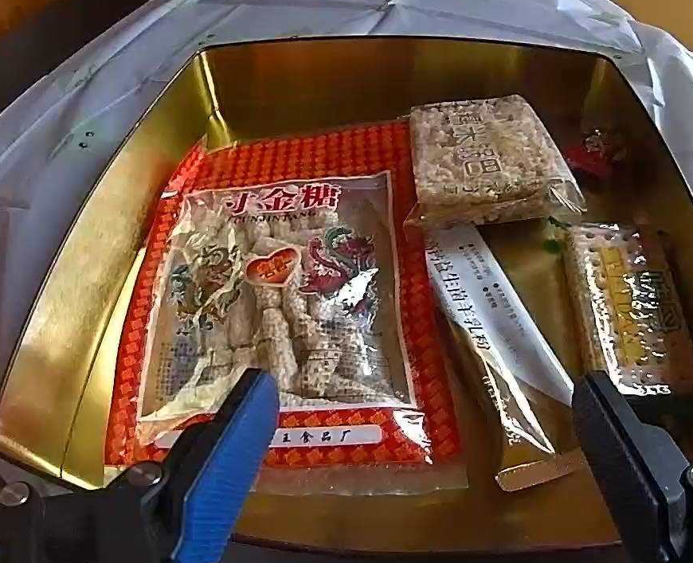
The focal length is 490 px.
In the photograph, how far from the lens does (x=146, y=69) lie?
38.6cm

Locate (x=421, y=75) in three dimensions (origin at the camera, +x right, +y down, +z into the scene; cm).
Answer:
(4.6, -13.2, 29.2)

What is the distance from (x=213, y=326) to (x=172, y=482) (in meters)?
0.136

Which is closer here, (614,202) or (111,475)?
(111,475)

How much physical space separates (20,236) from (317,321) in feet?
0.699

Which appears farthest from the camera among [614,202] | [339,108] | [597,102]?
[339,108]

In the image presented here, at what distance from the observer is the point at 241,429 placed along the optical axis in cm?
9.9

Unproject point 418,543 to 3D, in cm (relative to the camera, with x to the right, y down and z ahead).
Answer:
(2.2, 9.4, 15.6)

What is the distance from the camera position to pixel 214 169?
0.285 meters

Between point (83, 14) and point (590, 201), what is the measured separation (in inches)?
26.53

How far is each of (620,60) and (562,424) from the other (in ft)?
1.087

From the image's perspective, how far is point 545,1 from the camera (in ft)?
1.433

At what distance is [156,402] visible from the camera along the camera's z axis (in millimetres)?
192

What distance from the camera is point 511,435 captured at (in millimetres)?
158

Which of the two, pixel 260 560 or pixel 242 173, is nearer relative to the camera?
pixel 260 560

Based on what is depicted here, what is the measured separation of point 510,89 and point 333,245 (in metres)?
0.165

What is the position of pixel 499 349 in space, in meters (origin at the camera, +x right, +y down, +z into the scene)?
(0.058, 0.027, 0.181)

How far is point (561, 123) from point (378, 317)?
0.193 meters

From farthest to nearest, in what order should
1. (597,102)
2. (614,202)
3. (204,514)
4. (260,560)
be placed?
(597,102)
(614,202)
(260,560)
(204,514)

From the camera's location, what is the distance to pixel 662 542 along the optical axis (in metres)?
0.057

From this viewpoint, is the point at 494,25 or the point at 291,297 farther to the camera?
the point at 494,25

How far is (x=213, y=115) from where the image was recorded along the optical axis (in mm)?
322

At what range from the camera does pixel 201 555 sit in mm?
72
